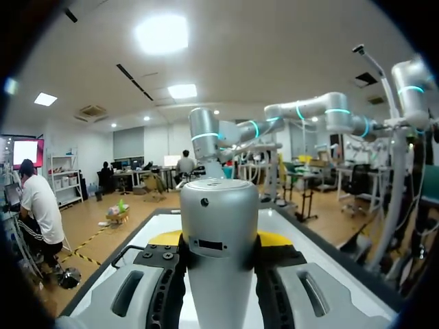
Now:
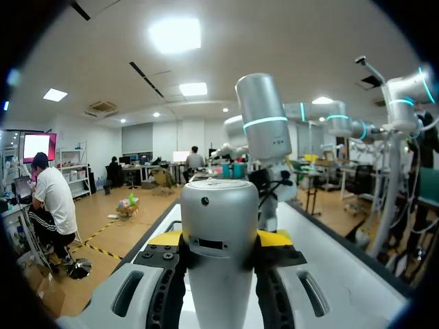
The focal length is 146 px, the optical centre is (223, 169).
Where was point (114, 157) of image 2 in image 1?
[106, 163]
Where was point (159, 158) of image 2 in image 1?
[150, 163]
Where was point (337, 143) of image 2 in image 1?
[331, 143]
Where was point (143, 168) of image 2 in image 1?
[135, 173]
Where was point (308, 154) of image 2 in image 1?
[302, 155]
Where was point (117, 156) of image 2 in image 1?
[109, 161]
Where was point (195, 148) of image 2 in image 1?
[186, 152]
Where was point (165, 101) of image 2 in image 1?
[155, 104]
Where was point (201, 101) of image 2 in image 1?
[191, 104]
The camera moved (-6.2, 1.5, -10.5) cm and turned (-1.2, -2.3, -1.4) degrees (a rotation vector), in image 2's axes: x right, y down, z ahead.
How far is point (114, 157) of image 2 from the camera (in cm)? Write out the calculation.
Same point in image 1: (106, 163)
Lens distortion: too large to triangulate
Depth ≈ 440.6 cm
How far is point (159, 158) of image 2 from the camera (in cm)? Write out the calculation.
Same point in image 1: (150, 163)
Lens distortion: too large to triangulate
Depth ≈ 482.7 cm
